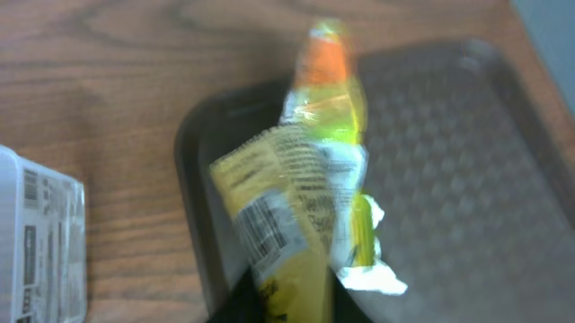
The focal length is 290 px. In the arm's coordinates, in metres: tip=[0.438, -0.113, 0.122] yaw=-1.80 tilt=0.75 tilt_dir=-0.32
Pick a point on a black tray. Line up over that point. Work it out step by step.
Black tray: pixel (470, 180)
Spot straight below the gripper: (286, 264)
Gap right in the image ≈ 0.165 m
Gap up in the image ≈ 0.061 m
Image right, in the arm's axes = (cos(yaw), sin(yaw)) = (cos(-1.80), sin(-1.80)) = (-0.227, -0.974)
Image up, in the arm's axes = (-sin(yaw), cos(yaw)) = (0.974, -0.227)
Move = gap right × image right + gap up × image up = 0.165 × (-0.227, -0.974) + 0.061 × (0.974, -0.227) = (0.022, -0.175) m
Goal = tip + move = (0.438, -0.113) + (0.022, -0.175) = (0.460, -0.288) m
Distance to move = √(0.022² + (-0.175)²) = 0.176 m
Already lined up (within 0.02 m)? 0.176 ≥ 0.02, so no
